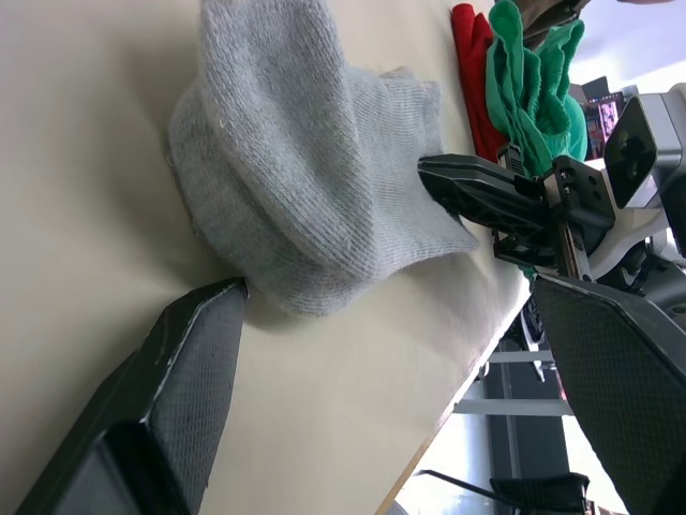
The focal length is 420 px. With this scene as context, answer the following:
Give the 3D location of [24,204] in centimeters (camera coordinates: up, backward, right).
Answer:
(0.9, -7.0, -5.3)

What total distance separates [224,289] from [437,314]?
0.491ft

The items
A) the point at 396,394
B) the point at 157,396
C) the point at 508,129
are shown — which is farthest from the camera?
the point at 508,129

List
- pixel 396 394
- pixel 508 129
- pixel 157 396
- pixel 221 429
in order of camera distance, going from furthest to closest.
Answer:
pixel 508 129 > pixel 396 394 > pixel 221 429 > pixel 157 396

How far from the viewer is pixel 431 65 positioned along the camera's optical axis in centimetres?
30.4

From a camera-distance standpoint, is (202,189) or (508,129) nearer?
(202,189)

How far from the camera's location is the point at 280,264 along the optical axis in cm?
9.2

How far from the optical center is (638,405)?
0.064 metres

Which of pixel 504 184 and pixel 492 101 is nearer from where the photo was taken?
pixel 504 184

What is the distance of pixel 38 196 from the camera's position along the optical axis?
0.235 ft

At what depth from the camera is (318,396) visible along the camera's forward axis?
0.118 m

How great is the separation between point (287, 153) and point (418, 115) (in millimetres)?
128

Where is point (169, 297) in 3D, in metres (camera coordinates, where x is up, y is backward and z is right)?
(-0.009, -0.089, -0.036)

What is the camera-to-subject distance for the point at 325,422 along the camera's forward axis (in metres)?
0.119

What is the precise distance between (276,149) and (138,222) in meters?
0.032

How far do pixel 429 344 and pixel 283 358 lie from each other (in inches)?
4.05

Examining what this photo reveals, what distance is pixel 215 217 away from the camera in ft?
0.298

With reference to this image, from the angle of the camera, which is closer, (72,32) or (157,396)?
(157,396)

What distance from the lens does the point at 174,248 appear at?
0.296 feet

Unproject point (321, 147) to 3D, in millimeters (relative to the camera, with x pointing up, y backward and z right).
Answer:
(23, -90, -5)

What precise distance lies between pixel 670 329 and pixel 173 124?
0.100 metres

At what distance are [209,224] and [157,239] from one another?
11 mm

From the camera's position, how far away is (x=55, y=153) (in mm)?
75
